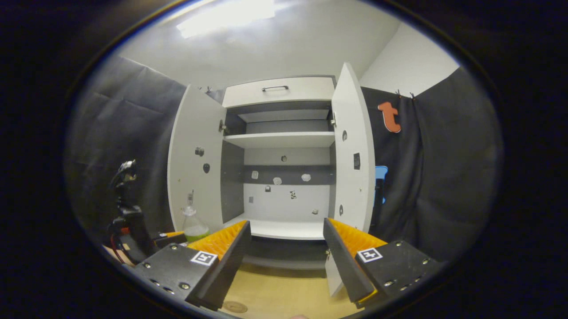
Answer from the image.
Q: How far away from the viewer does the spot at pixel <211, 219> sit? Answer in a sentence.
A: The camera sees the spot at pixel <211, 219> at a depth of 45.8 cm.
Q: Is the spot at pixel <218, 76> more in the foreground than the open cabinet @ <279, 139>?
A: no
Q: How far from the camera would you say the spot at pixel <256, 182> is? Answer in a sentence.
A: In this image, the depth of the spot at pixel <256, 182> is roughly 82.5 cm.
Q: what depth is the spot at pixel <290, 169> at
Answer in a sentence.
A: The z-distance from the camera to the spot at pixel <290, 169> is 79.9 cm.
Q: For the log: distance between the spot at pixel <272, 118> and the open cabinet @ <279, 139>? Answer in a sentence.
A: Measured in 3D, the distance from the spot at pixel <272, 118> to the open cabinet @ <279, 139> is 23.4 cm.
